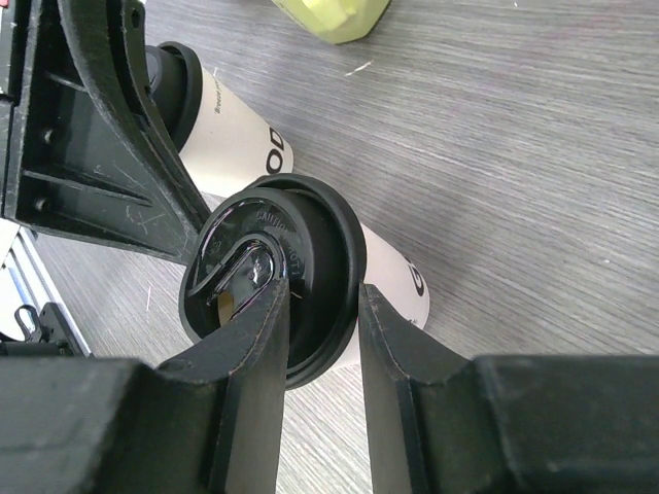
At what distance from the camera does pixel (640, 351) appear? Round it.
Roughly 7 inches.
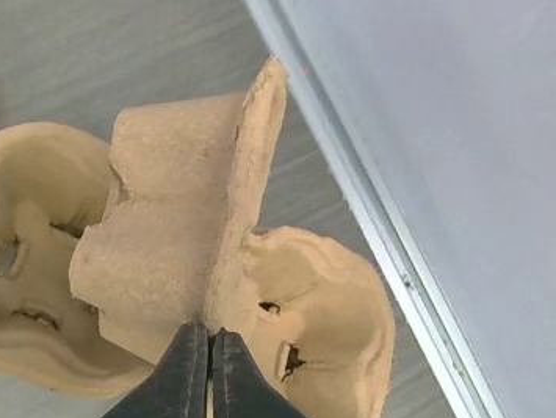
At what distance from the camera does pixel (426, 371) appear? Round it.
Roughly 16 inches.
